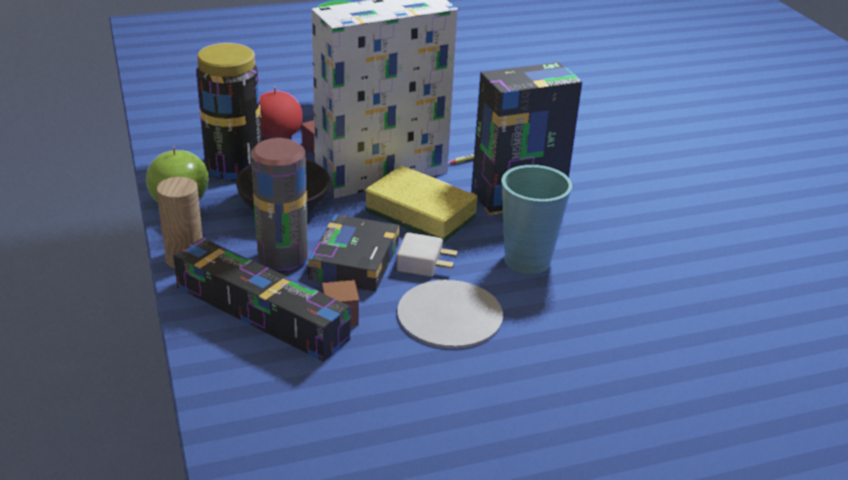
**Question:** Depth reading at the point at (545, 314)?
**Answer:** ~990 millimeters

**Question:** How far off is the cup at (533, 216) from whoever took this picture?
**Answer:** ~996 millimeters

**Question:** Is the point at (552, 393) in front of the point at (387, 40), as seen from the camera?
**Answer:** yep

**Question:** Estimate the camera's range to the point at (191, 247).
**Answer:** ~990 millimeters

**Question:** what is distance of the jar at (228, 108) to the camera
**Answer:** ~1121 millimeters

